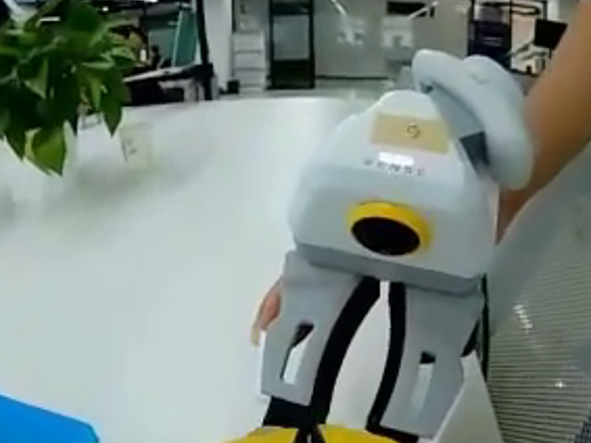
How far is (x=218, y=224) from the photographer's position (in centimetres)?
56.2

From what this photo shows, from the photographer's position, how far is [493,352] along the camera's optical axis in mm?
310

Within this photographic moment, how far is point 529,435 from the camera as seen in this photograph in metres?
0.23

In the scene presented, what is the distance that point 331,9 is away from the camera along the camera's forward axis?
5.36 meters

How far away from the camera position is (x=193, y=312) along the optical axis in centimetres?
37.7

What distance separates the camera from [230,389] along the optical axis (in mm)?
286

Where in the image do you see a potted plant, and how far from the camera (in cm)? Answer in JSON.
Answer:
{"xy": [36, 82], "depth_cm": 51.1}

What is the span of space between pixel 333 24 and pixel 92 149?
5.12 meters

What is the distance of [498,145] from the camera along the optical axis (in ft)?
0.46

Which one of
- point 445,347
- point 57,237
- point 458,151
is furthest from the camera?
point 57,237

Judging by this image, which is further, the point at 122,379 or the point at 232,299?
the point at 232,299

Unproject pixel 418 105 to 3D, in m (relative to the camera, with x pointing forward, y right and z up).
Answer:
(0.150, 0.044, 0.042)

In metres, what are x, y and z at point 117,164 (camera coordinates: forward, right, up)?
(0.889, -0.380, 0.124)

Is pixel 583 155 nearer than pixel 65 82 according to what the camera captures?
Yes

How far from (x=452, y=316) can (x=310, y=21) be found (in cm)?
589.5

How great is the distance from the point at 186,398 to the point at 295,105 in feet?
4.68

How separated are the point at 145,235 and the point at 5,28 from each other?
0.47 metres

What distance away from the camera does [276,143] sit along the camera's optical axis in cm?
101.1
